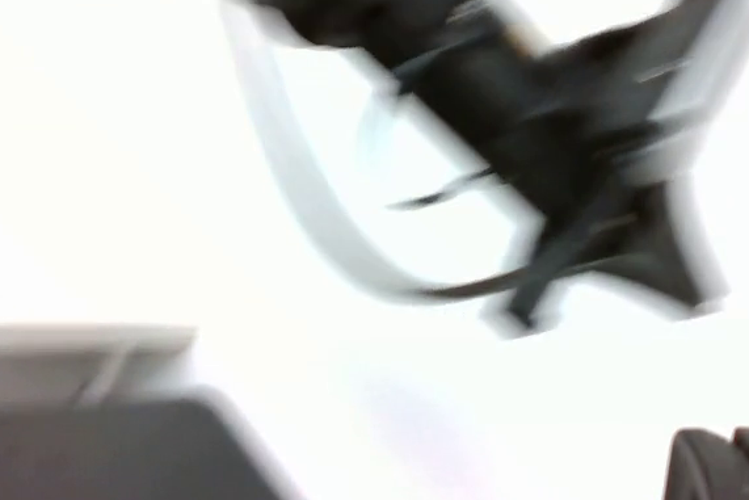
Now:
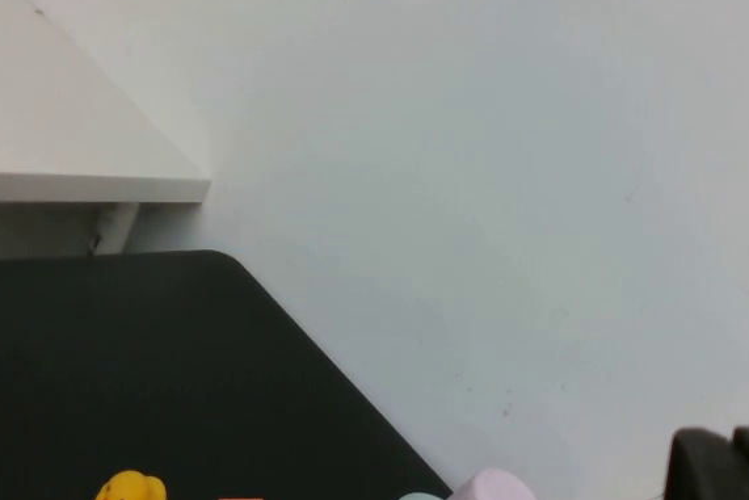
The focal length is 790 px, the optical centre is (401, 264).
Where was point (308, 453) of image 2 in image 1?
out of view
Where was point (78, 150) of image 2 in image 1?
[83, 297]
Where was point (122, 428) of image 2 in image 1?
out of view
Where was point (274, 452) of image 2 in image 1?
out of view
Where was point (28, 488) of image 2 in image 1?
out of view
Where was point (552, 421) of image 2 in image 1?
out of view
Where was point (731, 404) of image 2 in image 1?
out of view
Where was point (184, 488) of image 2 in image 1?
out of view
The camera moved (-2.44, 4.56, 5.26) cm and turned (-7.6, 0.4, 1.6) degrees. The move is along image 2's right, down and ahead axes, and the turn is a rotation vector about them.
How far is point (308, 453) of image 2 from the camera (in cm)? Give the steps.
Match in image 1: out of view, so can't triangulate
Depth by eye ≈ 62.8 cm
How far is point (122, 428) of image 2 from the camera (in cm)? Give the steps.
Match in image 1: out of view, so can't triangulate
Depth by eye ≈ 56.7 cm
